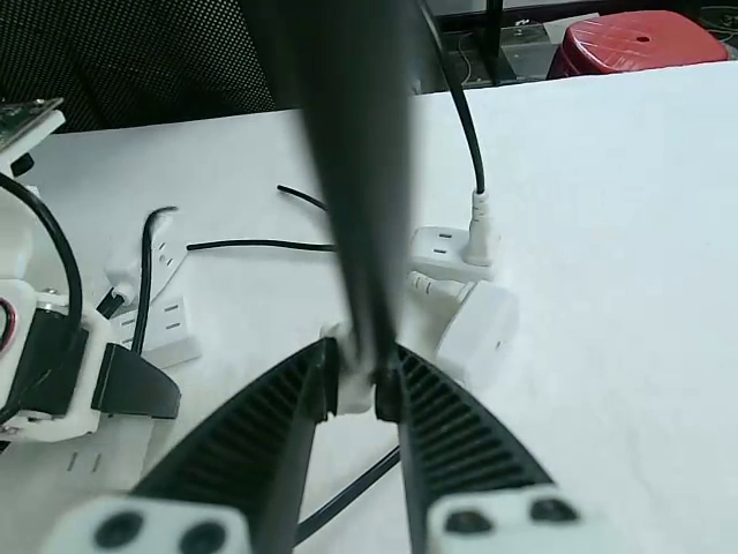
Which is nearest the camera out of the spot at pixel x=422, y=177 and the white socket at x=441, y=245? white socket at x=441, y=245
Tell me the distance between the plug at x=481, y=225 and the spot at pixel x=209, y=70. I need it in millimetres. No need to be exact. Leave out the unit. 361
From the camera, how far is the plug at x=481, y=225? I need it in millimetres. No need to be exact. Leave out the unit. 253
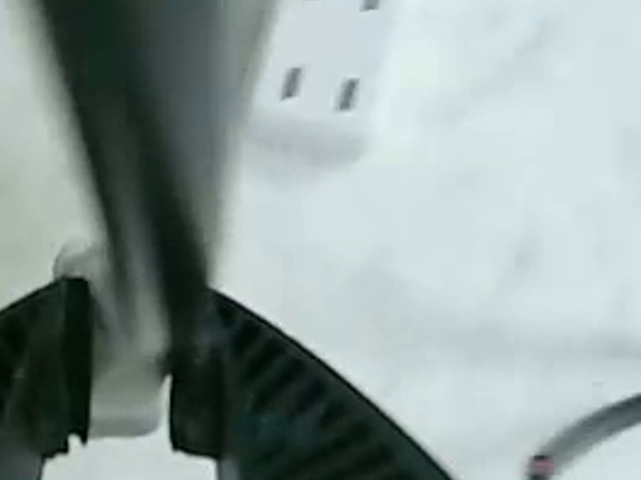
Which is nearest the camera out of the spot at pixel x=256, y=27 and the white two-prong plug at x=125, y=403? white two-prong plug at x=125, y=403
Tell me the distance between the white two-prong plug at x=125, y=403 and the spot at pixel x=8, y=190. I need it in millimetres. No need to be exact. Leave out the unit. 119
From the camera, how far is the spot at pixel x=83, y=372? I need it in millimetres. No need to be exact. Leave out the unit. 128
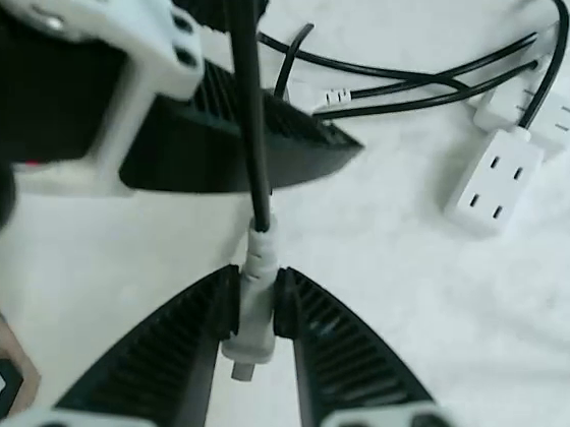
Which is nearest the camera out of the white two-prong plug at x=252, y=307 and the outlet socket at x=491, y=178? white two-prong plug
Tell me the distance between the white two-prong plug at x=252, y=307 and the outlet socket at x=491, y=178. I need it in millimetres. No need to be exact. Leave out the unit. 169
From the camera, how far is the spot at pixel x=347, y=245? I need it in millimetres. No need to be exact. Leave out the unit. 246
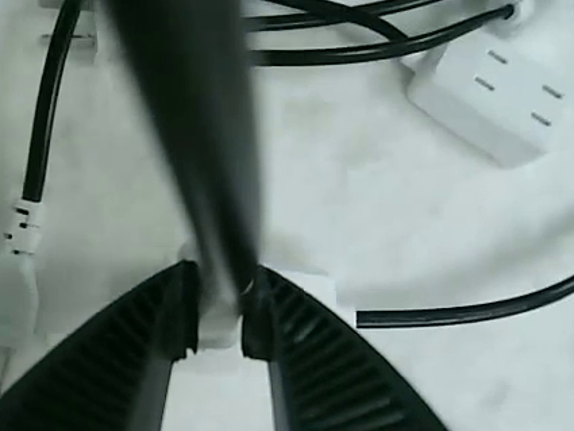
Tell me the distance between the spot at pixel x=466, y=23 and the outlet socket at x=489, y=95. I need it in millimetres. No need to be exact. Leave out the unit. 25
From the camera, how far is the outlet socket at x=489, y=95? I need it in millimetres. No need to be exact. Leave out the unit. 207
